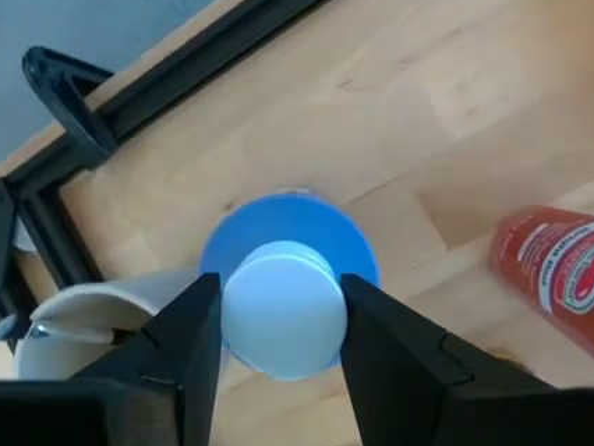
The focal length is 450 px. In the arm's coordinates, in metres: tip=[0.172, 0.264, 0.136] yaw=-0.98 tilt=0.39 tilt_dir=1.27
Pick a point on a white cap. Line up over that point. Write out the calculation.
White cap: pixel (283, 314)
Where the gripper would land: (276, 293)
Error right in the picture: about 0.004 m
Error up in the picture: about -0.001 m
Picture right, in the arm's axes = (cos(yaw), sin(yaw)) = (cos(-0.98), sin(-0.98)) = (0.557, -0.830)
Picture up, in the arm's axes = (-sin(yaw), cos(yaw)) = (0.830, 0.557)
Move = error right * picture right + error up * picture up = 0.004 * (0.557, -0.830) + (-0.001) * (0.830, 0.557) = (0.001, -0.004) m
Target = tip + move = (0.172, 0.264) + (0.001, -0.004) = (0.173, 0.260) m
Distance to move = sqrt(0.001^2 + (-0.004)^2) = 0.004 m
Lined up already (within 0.02 m)? 0.004 < 0.02, so yes
